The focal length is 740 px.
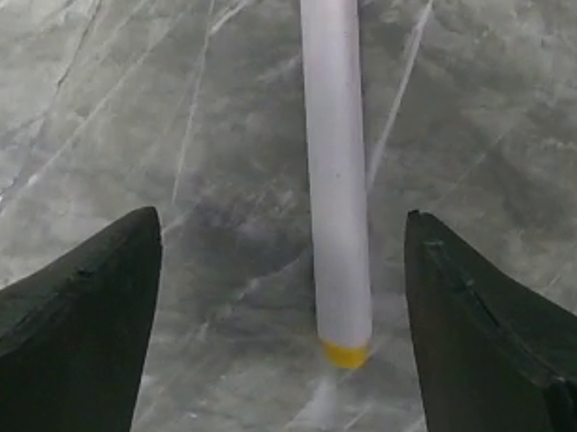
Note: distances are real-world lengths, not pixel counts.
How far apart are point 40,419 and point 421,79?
0.385 ft

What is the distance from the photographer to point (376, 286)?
187mm

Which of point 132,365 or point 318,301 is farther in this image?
point 318,301

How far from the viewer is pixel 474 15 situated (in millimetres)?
171

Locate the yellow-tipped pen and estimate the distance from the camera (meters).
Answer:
[333, 124], 0.171 meters

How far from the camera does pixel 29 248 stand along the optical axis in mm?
168

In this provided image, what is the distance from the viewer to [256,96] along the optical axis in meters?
0.17

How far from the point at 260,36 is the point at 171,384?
86 millimetres

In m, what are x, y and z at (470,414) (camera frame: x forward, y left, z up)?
(0.091, -0.022, -0.024)

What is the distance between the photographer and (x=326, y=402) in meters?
0.19

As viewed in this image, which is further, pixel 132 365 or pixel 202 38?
pixel 202 38

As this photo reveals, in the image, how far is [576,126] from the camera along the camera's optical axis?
0.18 m

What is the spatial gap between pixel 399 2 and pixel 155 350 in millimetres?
100

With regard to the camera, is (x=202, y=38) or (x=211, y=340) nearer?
(x=202, y=38)

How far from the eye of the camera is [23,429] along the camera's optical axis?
0.08 meters

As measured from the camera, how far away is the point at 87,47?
0.16 m

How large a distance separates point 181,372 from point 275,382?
0.077ft

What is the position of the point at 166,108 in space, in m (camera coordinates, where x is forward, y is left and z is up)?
(0.164, 0.027, 0.024)
